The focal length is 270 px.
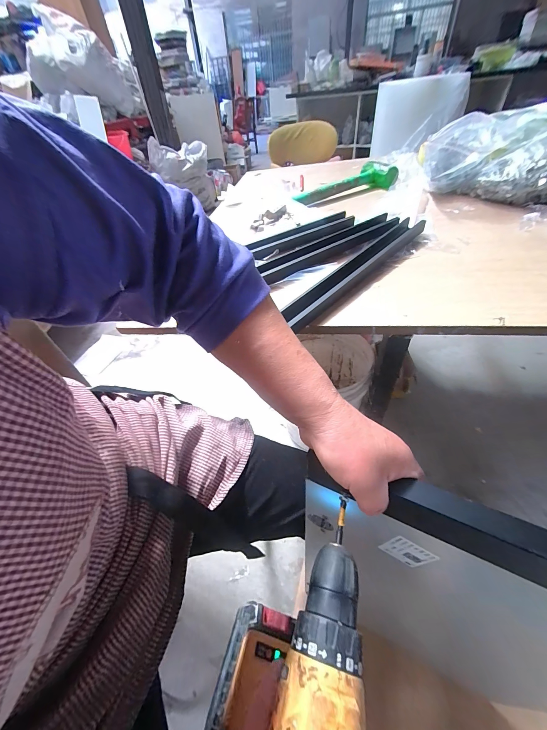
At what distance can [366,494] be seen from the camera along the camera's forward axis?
21.2cm

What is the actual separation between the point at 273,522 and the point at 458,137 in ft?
2.971

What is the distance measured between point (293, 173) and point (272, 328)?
3.786 feet

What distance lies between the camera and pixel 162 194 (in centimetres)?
18.5

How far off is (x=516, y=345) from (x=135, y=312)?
5.236 ft

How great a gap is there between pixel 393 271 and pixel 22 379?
49.4 centimetres

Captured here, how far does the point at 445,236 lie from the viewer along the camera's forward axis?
533 millimetres

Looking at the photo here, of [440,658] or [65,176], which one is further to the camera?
[440,658]

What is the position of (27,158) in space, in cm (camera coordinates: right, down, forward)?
(-11.4, -9.6, 12.6)

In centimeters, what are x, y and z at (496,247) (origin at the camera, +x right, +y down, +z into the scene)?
(40.2, -21.2, 48.9)

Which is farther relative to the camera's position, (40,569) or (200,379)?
(200,379)

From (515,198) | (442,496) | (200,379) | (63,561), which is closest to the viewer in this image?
(63,561)

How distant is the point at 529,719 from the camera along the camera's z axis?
0.549 meters

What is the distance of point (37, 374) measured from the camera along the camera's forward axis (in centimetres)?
14.7

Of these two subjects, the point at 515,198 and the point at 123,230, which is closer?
the point at 123,230

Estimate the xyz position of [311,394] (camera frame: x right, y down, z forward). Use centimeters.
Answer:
(3.0, 2.4, 21.9)

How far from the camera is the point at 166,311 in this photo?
0.223 metres

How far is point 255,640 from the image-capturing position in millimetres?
288

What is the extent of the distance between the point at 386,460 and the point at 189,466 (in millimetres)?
275

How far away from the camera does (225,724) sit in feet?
0.860

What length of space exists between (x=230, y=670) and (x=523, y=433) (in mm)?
1124

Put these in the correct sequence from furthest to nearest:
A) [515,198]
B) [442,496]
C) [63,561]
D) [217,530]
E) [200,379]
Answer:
1. [200,379]
2. [515,198]
3. [217,530]
4. [442,496]
5. [63,561]

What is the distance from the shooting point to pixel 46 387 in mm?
157
